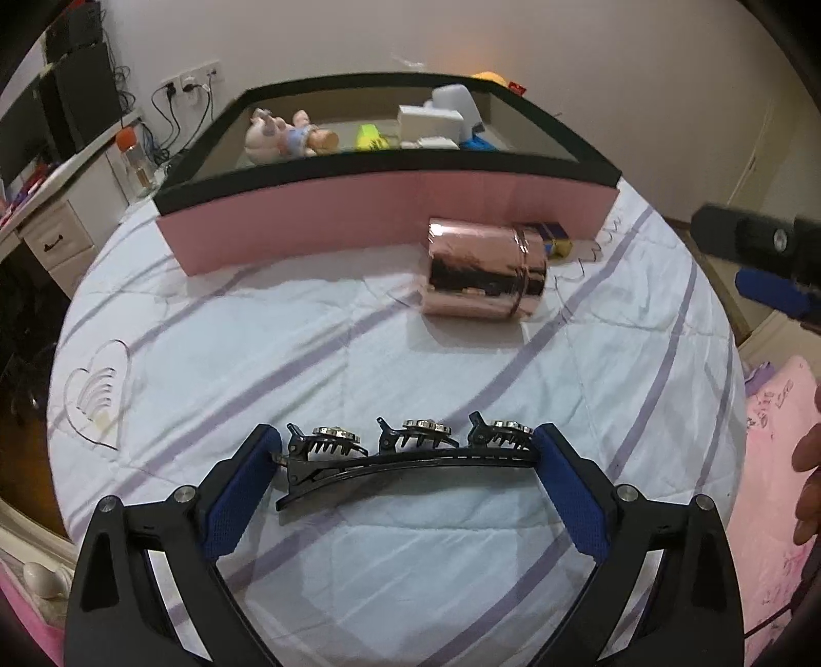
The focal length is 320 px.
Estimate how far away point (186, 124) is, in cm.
75.7
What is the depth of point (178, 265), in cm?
16.1
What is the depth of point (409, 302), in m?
0.15
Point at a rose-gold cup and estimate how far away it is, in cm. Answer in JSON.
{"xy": [486, 272], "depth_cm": 12.3}
